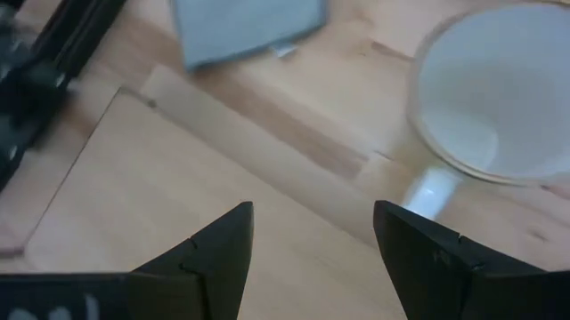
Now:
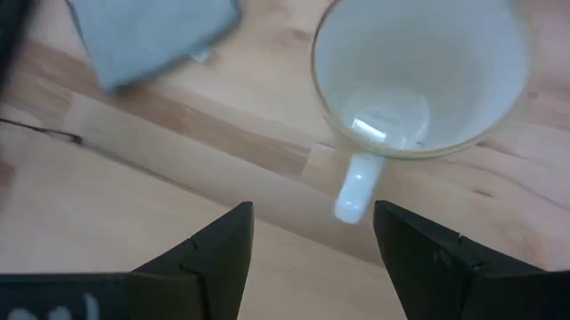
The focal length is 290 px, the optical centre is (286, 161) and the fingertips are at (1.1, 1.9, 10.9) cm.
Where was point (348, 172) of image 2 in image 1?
[415, 184]
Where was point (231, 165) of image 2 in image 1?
[289, 157]
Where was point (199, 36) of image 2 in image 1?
[287, 32]
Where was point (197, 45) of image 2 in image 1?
[280, 41]
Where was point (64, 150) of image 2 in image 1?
[140, 112]
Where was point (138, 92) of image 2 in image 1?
[214, 74]
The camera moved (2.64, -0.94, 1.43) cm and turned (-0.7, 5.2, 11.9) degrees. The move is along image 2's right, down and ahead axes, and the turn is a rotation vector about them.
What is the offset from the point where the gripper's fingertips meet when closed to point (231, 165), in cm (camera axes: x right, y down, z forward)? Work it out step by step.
Match in image 1: (289, 157)
Lens distortion: small
Without the rotation = (289, 157) rotated by (0.7, -5.2, -11.9) degrees = (262, 156)
Disparity in x = 262 - 231 = 31 px
Pixels from centre = 262 - 286 = -24 px
Depth = (focal length · move right - pixels from centre · move ahead) / disparity = (290 · 2.64 - (-24) · 1.43) / 31 = (765.6 - (-34.32)) / 31 = 799.92 / 31 = 25.8 cm
Right of the camera = (x - centre x) · depth / focal length = (231 - 286) · 25.8 / 290 = -4.9 cm
Down from the camera = (y - centre y) · depth / focal length = (165 - 161) · 25.8 / 290 = 0.4 cm
Offset = (right, down, depth) - fingertips = (-4.9, 0.4, 25.8) - (1.1, 1.9, 10.9) = (-6.0, -1.5, 14.9) cm
Would closing now pinch that exact spot? no
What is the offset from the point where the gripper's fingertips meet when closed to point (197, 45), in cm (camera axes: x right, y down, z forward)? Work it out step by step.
Match in image 1: (280, 41)
Lens distortion: small
Without the rotation = (280, 41) rotated by (0.7, -5.2, -11.9) degrees = (228, 42)
Disparity in x = 228 - 197 = 31 px
Pixels from centre = 228 - 286 = -58 px
Depth = (focal length · move right - pixels from centre · move ahead) / disparity = (290 · 2.64 - (-58) · 1.43) / 31 = (765.6 - (-82.94)) / 31 = 848.54 / 31 = 27.4 cm
Right of the camera ≈ -8.5 cm
Down from the camera ≈ -11.1 cm
Offset = (right, down, depth) - fingertips = (-8.5, -11.1, 27.4) - (1.1, 1.9, 10.9) = (-9.6, -13.0, 16.5) cm
Would closing now pinch that exact spot? no
